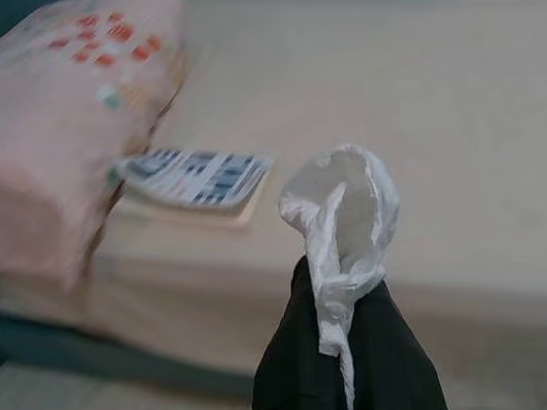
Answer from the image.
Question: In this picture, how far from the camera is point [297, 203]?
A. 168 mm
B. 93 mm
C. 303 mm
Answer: B. 93 mm

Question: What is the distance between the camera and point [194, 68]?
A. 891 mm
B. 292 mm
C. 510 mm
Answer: A. 891 mm

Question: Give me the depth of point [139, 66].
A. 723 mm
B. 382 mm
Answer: A. 723 mm

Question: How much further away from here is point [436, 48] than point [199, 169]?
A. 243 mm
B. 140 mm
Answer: A. 243 mm

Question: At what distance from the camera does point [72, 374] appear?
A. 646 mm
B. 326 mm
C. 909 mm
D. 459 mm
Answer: C. 909 mm

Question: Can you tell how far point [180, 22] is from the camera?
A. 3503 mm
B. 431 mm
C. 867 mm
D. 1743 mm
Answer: C. 867 mm

